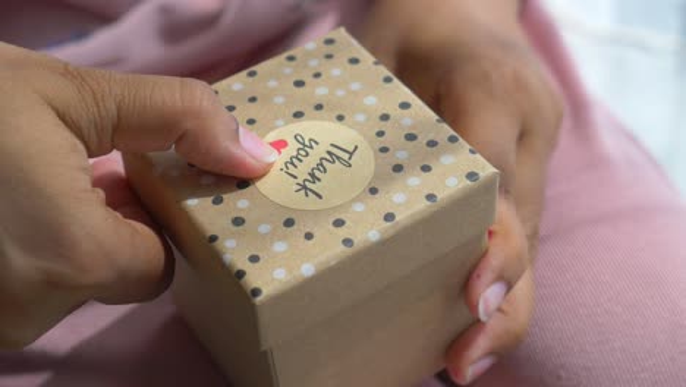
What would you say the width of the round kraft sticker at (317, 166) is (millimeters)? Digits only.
32
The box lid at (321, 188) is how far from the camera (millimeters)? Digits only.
369
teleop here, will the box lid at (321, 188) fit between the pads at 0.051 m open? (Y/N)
N
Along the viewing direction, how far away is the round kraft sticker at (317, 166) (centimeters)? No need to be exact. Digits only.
38
